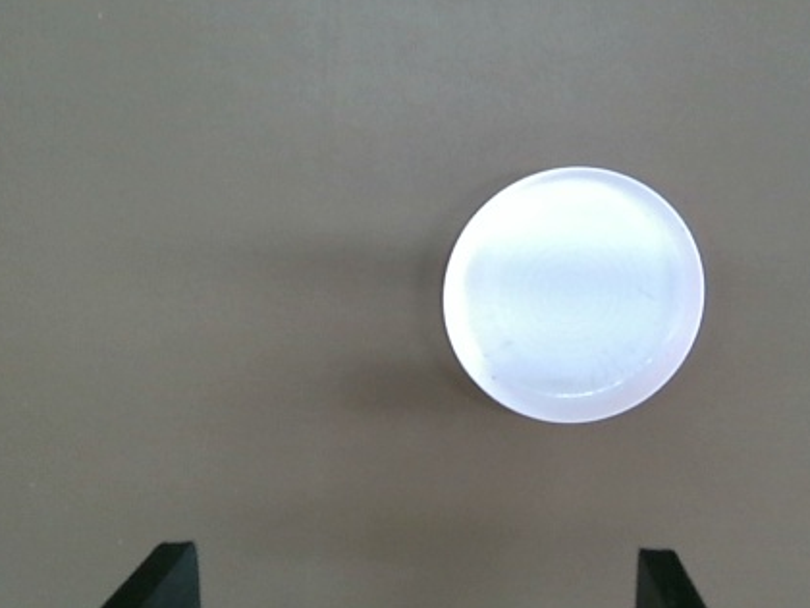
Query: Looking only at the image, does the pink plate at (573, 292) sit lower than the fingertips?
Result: No.
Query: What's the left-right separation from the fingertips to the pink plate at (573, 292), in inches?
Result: 3.4in to the right.
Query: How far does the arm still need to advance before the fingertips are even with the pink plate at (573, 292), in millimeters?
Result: ~383mm.
